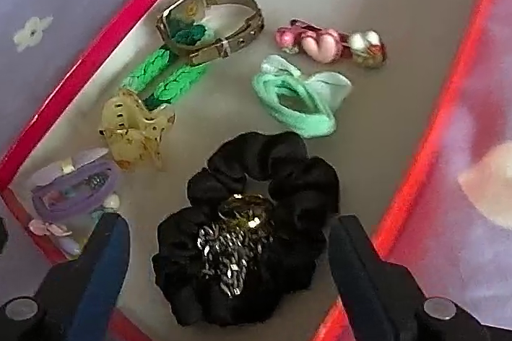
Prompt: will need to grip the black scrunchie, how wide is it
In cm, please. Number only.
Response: 8.1

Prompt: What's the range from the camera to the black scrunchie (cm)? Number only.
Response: 16.3

